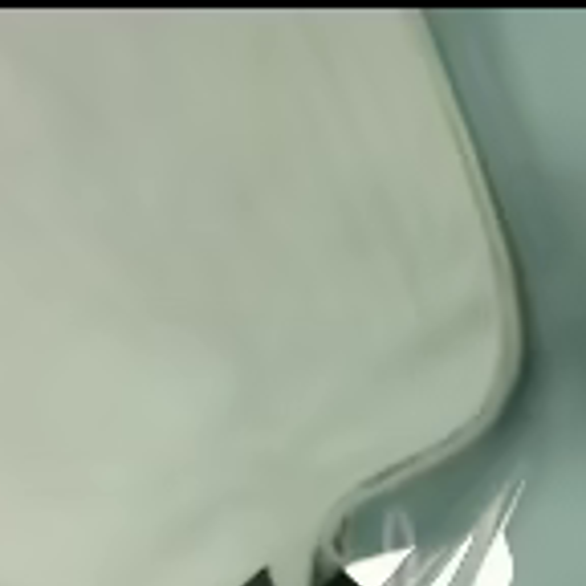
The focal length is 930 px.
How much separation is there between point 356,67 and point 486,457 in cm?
7.5

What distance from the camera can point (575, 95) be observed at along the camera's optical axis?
140mm

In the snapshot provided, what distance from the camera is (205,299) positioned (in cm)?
20.2

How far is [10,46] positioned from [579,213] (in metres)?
0.124

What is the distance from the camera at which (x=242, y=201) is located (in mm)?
185

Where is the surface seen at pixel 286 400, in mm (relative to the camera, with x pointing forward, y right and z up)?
(200, -1, -23)

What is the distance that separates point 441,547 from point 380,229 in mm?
70

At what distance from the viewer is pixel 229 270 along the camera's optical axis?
194 millimetres

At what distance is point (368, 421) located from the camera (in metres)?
0.190

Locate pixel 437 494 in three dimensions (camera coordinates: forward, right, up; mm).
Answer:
(186, 29, -41)

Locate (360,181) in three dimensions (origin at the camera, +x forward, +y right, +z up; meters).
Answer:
(0.168, 0.012, 0.020)

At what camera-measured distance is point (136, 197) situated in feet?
0.658

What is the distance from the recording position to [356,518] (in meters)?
0.203

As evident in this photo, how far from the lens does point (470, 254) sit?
162 mm

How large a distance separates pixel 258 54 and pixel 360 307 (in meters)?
0.049

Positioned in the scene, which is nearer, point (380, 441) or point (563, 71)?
point (563, 71)

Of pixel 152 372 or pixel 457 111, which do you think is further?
pixel 152 372

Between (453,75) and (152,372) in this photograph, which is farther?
(152,372)

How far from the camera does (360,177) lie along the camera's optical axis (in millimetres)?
168

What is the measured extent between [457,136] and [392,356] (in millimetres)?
45

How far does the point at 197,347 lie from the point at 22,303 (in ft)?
0.183
